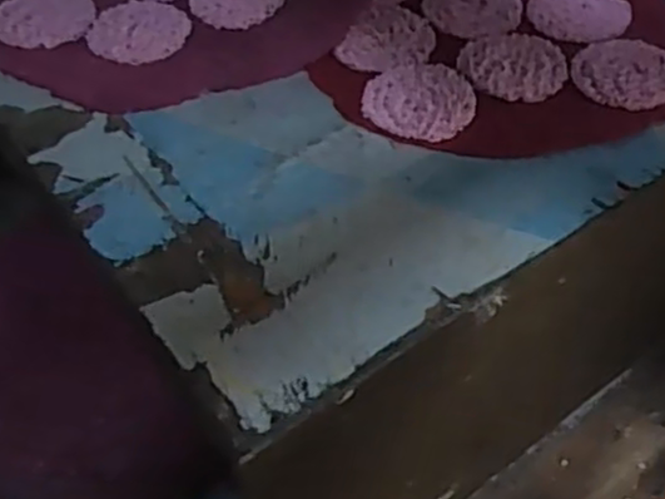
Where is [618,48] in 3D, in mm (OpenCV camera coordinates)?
(220, -155, 639)

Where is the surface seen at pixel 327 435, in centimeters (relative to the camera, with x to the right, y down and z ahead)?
(-0.2, 9.7, 46.4)

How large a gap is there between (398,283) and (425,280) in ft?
0.051

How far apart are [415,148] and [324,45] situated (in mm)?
136

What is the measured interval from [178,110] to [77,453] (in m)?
0.297

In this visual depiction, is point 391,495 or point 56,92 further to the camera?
point 56,92

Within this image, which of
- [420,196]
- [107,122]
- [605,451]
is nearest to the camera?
[420,196]

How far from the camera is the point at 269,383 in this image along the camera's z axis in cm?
46.1

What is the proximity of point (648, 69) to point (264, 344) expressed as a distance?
35.5 cm

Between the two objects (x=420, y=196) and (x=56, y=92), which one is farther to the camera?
(x=56, y=92)

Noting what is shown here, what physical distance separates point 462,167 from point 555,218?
0.251 feet

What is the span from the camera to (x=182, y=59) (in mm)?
670

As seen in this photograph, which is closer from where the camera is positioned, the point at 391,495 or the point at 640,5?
the point at 391,495

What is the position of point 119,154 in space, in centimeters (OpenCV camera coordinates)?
(-14.2, -6.5, 59.4)

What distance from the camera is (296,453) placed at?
1.498 ft

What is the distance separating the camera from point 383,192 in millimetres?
556

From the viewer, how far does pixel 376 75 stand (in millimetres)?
637

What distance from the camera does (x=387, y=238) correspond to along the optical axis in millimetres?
527

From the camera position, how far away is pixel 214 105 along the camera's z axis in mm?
630

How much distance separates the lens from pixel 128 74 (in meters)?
0.655

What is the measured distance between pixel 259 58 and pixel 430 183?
19.1cm

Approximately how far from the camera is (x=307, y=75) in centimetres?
65.2

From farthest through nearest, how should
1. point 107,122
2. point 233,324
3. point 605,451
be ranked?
1. point 605,451
2. point 107,122
3. point 233,324
